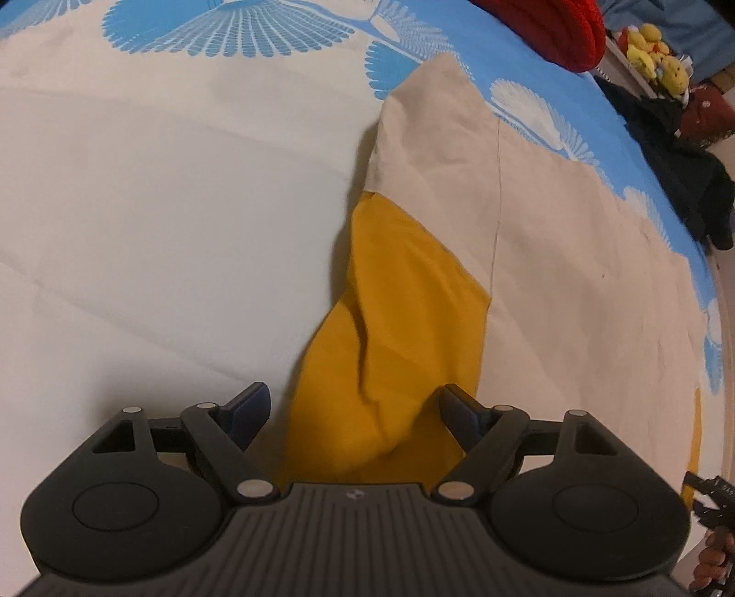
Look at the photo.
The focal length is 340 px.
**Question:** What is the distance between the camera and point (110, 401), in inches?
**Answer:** 5.1 in

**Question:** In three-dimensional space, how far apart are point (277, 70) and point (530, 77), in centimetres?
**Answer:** 44.3 cm

